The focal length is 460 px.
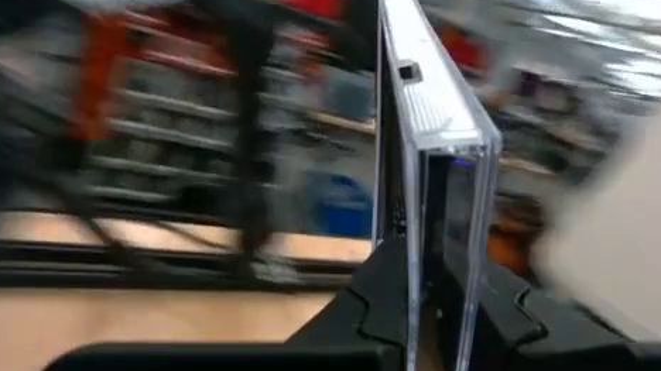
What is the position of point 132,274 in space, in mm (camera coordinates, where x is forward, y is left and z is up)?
(636, 257, -116)

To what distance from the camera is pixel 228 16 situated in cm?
49.9

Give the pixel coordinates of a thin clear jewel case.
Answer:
[434, 155]

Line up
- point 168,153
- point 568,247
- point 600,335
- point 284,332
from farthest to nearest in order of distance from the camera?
point 168,153 > point 284,332 > point 568,247 > point 600,335

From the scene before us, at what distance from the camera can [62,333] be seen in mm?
545

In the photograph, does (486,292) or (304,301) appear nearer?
(486,292)

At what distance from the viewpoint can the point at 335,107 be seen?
2.298m

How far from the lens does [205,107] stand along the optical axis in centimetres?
216.0

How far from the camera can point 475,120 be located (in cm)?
6.6

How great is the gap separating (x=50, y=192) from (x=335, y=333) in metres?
0.589

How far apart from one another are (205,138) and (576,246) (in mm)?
1984

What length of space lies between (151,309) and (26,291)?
14.0 centimetres

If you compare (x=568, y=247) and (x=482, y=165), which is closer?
(x=482, y=165)

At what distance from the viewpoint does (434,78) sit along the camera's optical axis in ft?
0.260

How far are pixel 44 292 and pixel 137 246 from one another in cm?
13.0

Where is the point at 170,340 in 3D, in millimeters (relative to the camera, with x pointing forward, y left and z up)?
(577, 189, -184)

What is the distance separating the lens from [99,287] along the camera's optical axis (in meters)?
0.623

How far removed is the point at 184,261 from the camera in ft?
2.279
